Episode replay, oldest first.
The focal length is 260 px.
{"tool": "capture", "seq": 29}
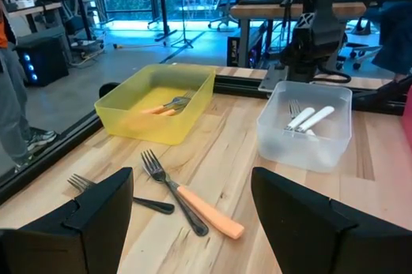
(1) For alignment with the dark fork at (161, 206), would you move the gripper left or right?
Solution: left
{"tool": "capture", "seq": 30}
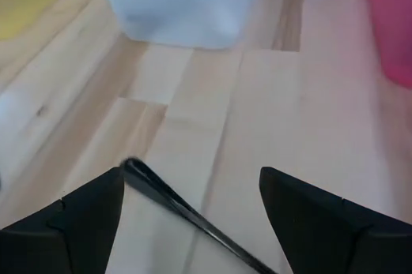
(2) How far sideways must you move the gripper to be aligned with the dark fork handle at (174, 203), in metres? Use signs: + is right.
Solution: -0.007
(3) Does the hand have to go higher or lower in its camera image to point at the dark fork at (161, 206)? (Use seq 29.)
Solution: down
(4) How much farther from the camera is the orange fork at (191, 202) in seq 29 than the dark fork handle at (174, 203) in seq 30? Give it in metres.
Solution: 0.202
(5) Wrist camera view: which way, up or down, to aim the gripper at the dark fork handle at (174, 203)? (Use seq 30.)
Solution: down
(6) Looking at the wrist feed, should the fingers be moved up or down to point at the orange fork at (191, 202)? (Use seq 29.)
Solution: down
